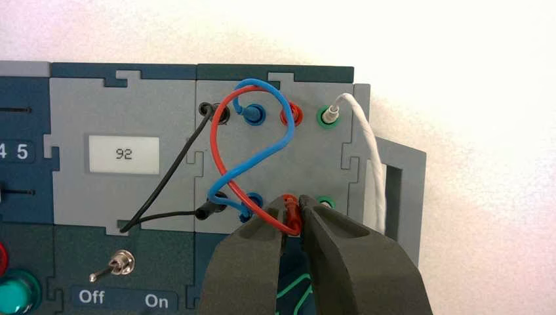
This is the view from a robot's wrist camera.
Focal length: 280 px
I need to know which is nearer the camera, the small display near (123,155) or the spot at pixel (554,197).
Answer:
the small display near (123,155)
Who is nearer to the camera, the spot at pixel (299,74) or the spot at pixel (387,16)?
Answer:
the spot at pixel (299,74)
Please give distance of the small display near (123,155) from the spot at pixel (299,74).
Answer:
12.7cm
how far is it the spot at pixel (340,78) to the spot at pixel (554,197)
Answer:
23.9cm
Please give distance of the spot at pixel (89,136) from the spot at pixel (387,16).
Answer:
25.7cm
